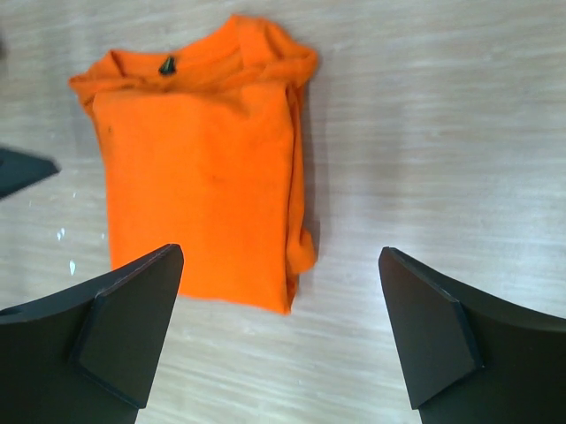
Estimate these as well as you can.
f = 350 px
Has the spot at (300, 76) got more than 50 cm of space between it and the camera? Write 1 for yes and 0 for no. 0
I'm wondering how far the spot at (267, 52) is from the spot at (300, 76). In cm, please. 3.2 cm
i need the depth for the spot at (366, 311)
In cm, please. 28.6 cm
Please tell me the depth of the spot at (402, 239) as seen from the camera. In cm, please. 26.7 cm
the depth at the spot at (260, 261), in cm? 28.8 cm
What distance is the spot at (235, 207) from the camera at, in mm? 290 mm
